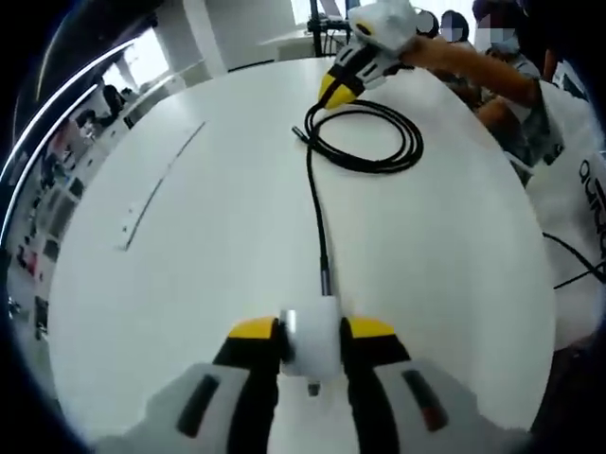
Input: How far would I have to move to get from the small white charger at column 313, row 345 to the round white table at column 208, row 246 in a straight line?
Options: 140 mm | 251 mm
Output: 140 mm
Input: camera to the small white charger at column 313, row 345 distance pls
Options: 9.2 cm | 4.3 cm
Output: 9.2 cm
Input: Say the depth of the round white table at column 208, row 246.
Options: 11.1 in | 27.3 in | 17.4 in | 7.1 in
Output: 7.1 in
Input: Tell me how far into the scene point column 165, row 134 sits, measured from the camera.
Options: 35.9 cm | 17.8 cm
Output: 35.9 cm
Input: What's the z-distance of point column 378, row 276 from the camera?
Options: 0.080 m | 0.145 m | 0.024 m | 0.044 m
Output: 0.145 m
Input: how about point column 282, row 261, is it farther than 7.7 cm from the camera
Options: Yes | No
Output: Yes
